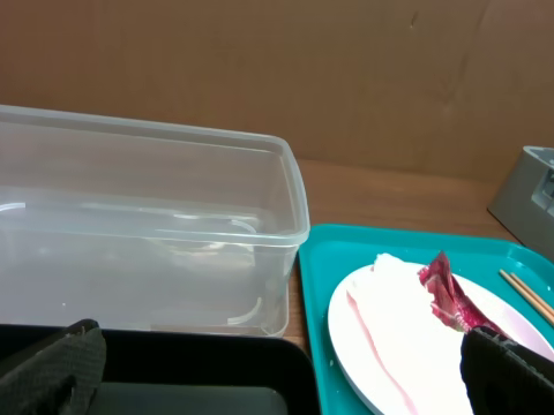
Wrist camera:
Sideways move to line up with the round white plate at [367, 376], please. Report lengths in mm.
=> right by 61 millimetres
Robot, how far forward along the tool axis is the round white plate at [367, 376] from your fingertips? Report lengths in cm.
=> 12 centimetres
